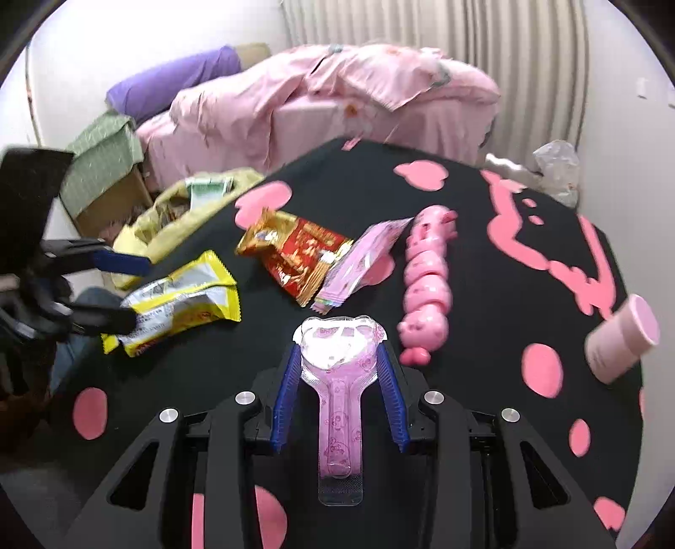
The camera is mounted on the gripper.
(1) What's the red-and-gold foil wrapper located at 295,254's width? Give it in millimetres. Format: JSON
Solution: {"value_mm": 55}
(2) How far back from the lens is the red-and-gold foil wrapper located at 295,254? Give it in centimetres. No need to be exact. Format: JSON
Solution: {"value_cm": 20}
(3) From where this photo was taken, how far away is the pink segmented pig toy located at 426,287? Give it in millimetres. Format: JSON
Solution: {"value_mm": 159}
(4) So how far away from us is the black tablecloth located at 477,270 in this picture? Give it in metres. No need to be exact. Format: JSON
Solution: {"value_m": 0.21}
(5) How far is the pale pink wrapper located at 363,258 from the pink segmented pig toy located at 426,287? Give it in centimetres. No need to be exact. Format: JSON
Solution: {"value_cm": 5}
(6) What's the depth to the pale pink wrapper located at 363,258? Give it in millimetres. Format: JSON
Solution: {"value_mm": 184}
